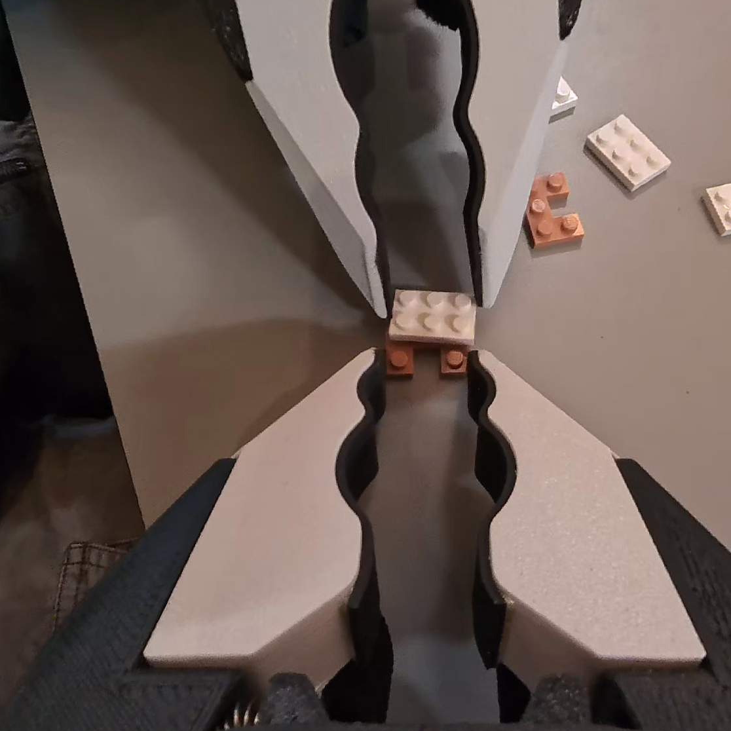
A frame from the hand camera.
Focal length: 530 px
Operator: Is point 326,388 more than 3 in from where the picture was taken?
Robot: yes
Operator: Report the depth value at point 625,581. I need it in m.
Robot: 0.067 m
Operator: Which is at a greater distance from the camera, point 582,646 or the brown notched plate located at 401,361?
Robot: the brown notched plate located at 401,361
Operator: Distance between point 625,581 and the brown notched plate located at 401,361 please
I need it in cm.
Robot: 9.3 cm
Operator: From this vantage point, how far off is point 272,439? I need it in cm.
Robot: 10.3 cm
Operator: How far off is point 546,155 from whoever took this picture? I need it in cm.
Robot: 17.7 cm
